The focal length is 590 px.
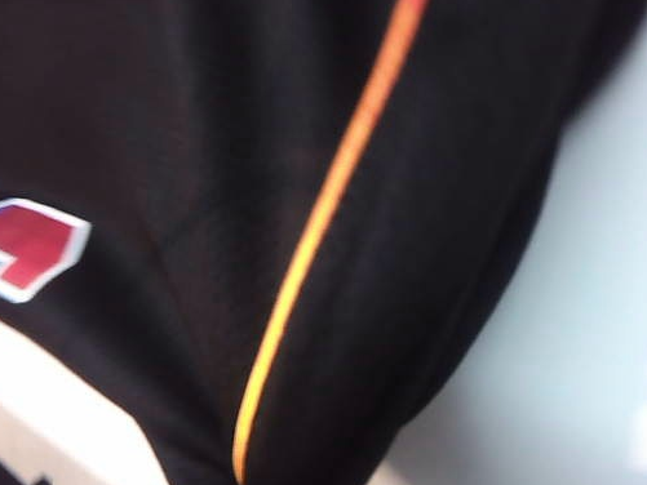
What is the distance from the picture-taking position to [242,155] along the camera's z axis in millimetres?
139

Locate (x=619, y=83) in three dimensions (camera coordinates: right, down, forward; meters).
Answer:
(0.049, -0.026, 0.096)

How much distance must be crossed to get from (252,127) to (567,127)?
0.229 ft

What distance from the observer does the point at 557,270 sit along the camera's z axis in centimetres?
10.6

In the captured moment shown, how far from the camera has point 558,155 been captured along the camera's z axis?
4.04 inches

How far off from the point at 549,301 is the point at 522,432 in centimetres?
2.9

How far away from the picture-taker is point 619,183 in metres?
0.10

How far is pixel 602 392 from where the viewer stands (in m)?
0.11

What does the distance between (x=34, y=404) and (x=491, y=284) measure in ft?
0.72

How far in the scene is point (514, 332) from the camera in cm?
11.2

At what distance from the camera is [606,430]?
0.11 metres

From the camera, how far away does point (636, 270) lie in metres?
0.10

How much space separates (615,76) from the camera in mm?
96

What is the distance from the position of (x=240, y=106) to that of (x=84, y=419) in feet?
0.50

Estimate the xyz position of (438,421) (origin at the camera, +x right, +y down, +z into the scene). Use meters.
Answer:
(0.025, 0.039, 0.128)

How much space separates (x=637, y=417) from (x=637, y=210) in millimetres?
37

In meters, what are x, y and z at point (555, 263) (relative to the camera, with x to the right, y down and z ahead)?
(0.042, 0.004, 0.106)
